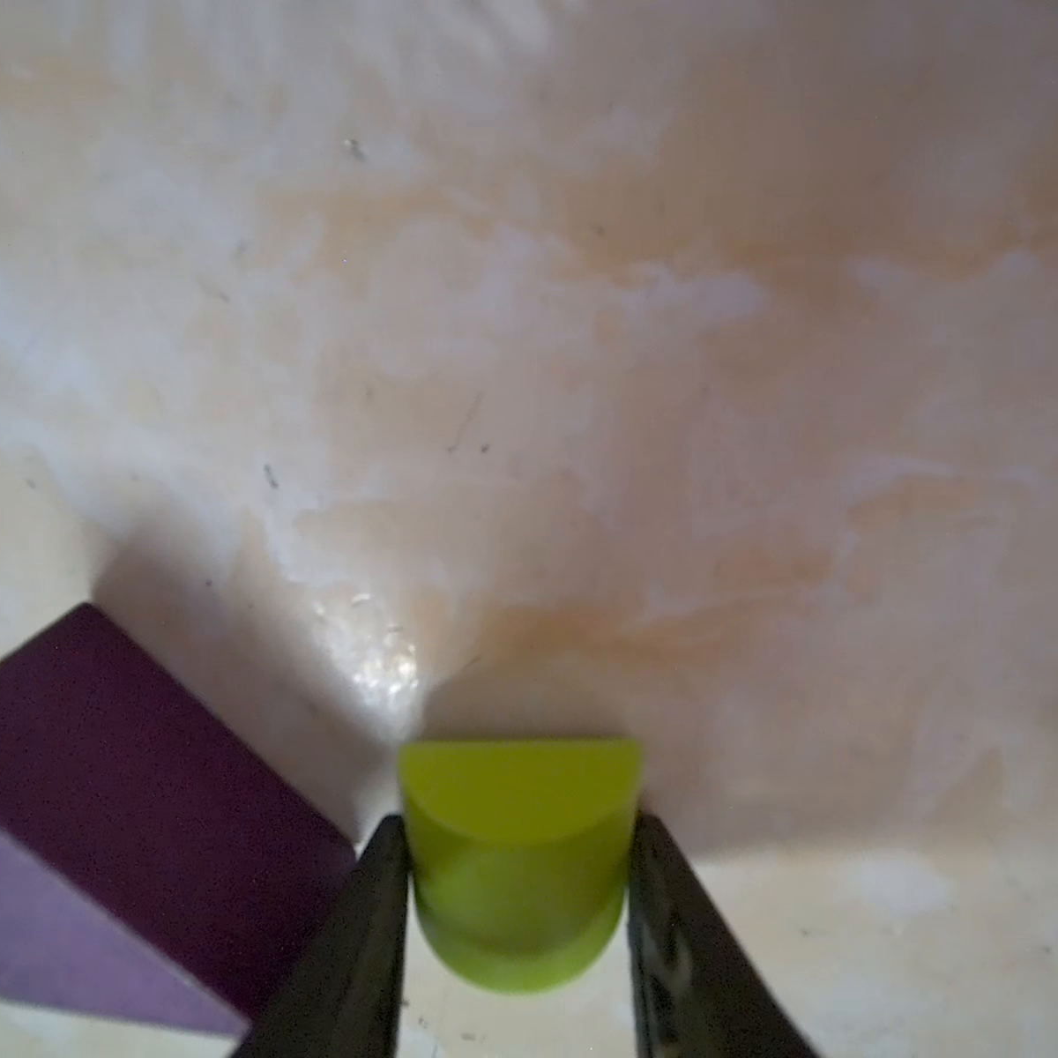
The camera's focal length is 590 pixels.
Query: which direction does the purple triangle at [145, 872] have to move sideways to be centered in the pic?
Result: Right.
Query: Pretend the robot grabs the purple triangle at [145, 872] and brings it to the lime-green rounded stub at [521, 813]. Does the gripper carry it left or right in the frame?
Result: Right.
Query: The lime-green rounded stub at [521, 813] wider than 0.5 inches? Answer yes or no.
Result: Yes.
